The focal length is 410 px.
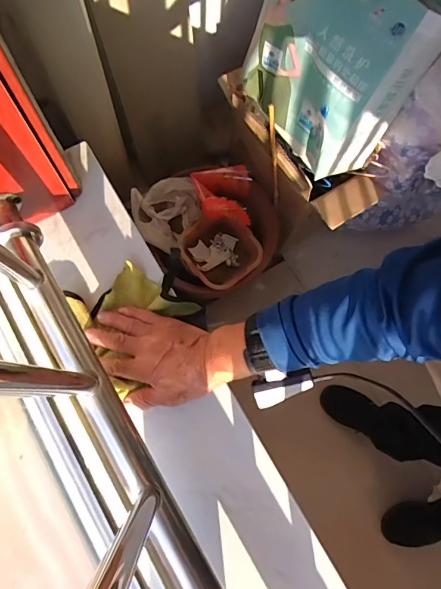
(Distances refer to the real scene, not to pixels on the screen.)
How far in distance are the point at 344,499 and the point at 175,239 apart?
2.08 meters

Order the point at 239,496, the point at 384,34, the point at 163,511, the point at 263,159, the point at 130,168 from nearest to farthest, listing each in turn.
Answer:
the point at 163,511
the point at 239,496
the point at 384,34
the point at 263,159
the point at 130,168

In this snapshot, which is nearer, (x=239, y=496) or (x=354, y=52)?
(x=239, y=496)

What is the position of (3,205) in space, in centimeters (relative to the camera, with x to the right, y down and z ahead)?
(-24.7, -10.1, 46.8)

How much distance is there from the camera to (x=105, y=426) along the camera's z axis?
42.9 centimetres

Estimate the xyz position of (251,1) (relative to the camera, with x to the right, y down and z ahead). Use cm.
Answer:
(7.7, -74.1, 102.8)

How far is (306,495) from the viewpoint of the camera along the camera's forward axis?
252.8cm

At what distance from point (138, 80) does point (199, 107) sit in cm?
23.3

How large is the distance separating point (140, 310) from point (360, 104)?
0.52m

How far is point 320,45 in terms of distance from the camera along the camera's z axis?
27.77 inches

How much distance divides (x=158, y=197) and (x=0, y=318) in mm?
656

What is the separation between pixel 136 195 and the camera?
1.01 m

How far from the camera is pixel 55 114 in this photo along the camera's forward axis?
3.186ft

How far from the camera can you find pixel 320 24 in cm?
67.8

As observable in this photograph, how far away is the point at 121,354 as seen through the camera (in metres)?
0.49

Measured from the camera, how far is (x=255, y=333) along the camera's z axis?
1.425 ft

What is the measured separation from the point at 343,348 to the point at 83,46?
2.463 ft

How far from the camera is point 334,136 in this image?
774 mm

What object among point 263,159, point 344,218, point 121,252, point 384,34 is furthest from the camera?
point 263,159

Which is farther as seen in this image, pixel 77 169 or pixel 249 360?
pixel 77 169

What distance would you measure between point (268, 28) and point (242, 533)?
847 mm

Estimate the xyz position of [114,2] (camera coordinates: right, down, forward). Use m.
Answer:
(-0.219, -0.601, 0.837)

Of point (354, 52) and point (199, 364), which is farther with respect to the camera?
point (354, 52)
